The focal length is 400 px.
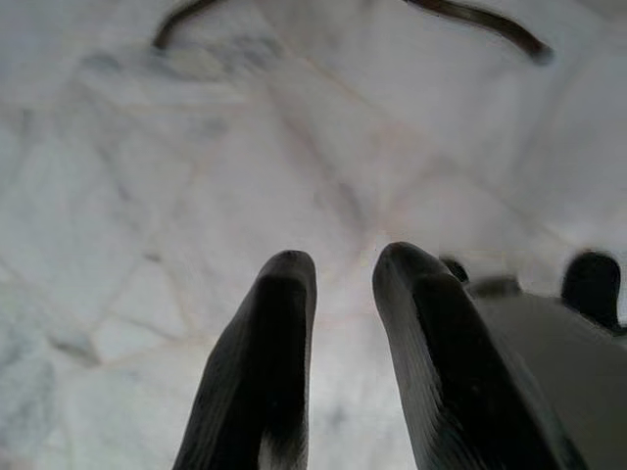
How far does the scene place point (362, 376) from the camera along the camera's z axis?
0.656 m

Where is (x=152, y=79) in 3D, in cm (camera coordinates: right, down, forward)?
(-31.9, -30.3, 78.9)

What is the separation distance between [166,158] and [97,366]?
43.8cm

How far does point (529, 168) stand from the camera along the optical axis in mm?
602

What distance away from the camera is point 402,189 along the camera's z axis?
0.641 m

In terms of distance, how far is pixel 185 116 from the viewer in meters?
0.769

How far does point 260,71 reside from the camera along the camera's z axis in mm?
710

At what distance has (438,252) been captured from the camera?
2.062 feet

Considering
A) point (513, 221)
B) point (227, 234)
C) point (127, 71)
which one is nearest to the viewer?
point (513, 221)

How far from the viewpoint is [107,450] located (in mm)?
797

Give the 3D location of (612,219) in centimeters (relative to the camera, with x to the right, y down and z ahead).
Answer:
(44.1, -1.8, 58.0)

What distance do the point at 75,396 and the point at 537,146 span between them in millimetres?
967

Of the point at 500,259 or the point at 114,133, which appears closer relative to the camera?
the point at 500,259

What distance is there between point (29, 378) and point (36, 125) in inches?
20.82

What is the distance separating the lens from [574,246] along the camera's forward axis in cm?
59.0

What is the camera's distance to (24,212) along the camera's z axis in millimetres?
835

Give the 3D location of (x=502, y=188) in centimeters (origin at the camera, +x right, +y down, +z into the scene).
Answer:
(29.1, -6.8, 61.0)

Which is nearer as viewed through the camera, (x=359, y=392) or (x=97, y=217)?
(x=359, y=392)

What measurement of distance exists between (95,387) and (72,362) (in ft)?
0.233

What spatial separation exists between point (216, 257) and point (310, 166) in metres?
0.231

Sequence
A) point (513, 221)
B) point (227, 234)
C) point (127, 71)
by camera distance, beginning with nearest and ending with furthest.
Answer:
point (513, 221) → point (227, 234) → point (127, 71)

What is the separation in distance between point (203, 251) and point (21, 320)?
17.86 inches
